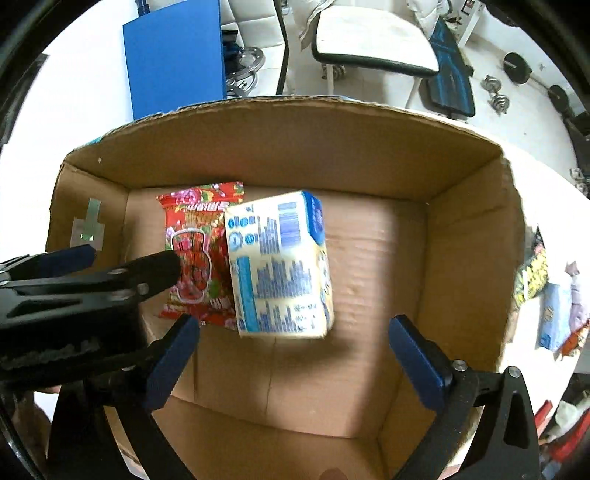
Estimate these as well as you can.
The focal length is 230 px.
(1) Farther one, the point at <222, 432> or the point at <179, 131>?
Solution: The point at <222, 432> is deeper.
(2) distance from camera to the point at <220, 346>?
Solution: About 18.8 cm from the camera.
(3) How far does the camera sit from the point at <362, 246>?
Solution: Estimated at 17.4 cm.
